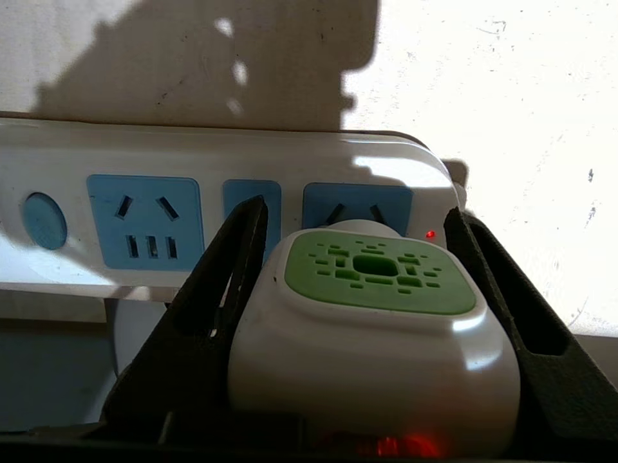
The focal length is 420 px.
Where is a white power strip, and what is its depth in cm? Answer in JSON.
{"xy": [24, 181], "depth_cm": 12.9}
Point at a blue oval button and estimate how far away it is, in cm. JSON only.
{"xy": [44, 220], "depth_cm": 13.5}
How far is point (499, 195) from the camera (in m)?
0.158
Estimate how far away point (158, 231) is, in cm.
13.5
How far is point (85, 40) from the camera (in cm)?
13.2
